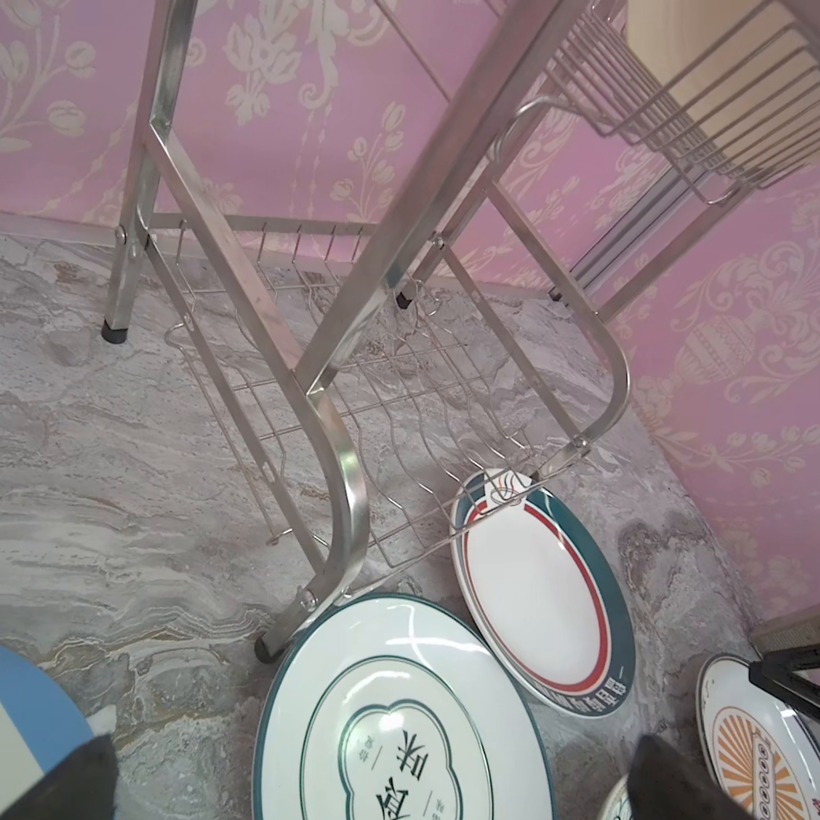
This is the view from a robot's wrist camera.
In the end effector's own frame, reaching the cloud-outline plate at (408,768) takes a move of 2.5 centimetres to the right, 21.3 centimetres down and 15.0 centimetres forward.
